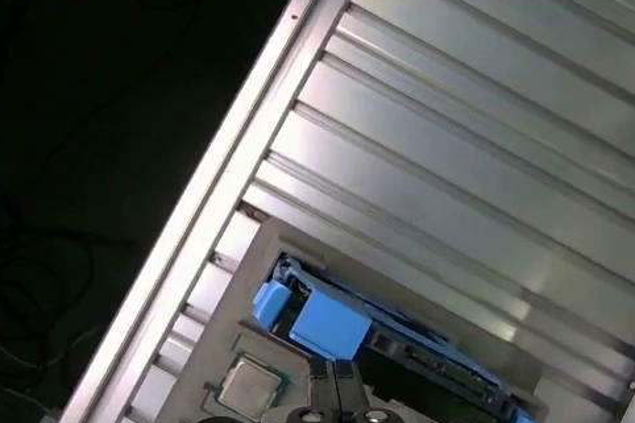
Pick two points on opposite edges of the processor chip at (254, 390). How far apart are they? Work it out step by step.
Actual size: about 3.4 cm
Edge pixels: (227, 375), (273, 401)
Size in the image = sqrt((273 - 227)^2 + (401 - 375)^2) = 53 px
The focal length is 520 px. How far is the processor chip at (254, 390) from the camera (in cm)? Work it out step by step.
Distance from the camera = focal length * actual size / size in the image = 520 * 3.4 / 53 = 33.4 cm
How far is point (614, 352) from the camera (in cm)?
36.2
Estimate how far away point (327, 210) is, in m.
0.361
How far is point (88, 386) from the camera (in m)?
0.350
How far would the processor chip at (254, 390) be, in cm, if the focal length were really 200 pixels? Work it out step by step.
Distance from the camera = focal length * actual size / size in the image = 200 * 3.4 / 53 = 12.8 cm
